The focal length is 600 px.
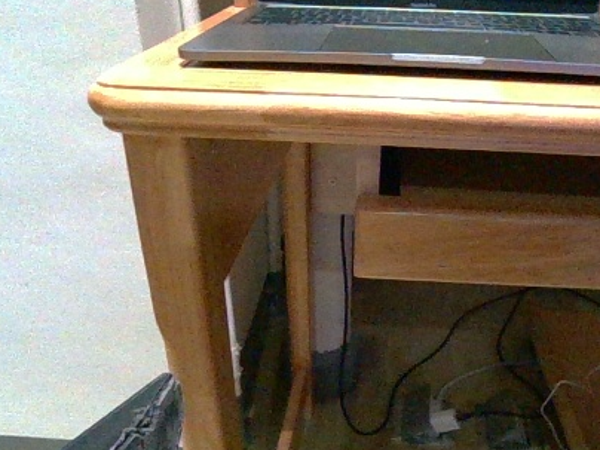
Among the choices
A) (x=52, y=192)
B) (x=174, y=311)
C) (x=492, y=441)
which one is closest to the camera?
(x=174, y=311)

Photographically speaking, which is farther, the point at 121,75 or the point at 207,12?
the point at 207,12

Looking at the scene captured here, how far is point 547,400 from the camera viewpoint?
40.86 inches

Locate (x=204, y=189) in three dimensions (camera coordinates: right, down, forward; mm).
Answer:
(-58, -21, 376)

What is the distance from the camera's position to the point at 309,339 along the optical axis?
102.0 centimetres

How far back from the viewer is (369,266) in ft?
1.09

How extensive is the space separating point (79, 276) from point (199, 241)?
425 mm

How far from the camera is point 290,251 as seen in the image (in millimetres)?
937

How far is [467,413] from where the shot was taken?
1.07 meters

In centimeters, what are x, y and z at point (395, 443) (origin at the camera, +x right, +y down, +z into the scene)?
(17.0, 38.9, 101.8)

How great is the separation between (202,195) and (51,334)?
0.52m

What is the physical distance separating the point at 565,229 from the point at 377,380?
901 millimetres

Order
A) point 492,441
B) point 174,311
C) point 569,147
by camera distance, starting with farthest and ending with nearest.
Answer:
1. point 492,441
2. point 174,311
3. point 569,147

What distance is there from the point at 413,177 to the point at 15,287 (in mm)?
595

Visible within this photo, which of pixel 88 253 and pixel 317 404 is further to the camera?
pixel 317 404

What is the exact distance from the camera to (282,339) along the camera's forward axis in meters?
1.21

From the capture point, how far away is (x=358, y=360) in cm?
121.2

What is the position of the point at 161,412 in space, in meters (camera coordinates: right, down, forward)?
(-0.021, 0.029, 0.091)

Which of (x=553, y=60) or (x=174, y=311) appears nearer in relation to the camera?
(x=553, y=60)

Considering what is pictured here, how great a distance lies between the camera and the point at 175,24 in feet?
2.27

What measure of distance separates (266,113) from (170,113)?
5.0 centimetres

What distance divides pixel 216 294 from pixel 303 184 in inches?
18.81

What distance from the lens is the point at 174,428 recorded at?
0.10 meters
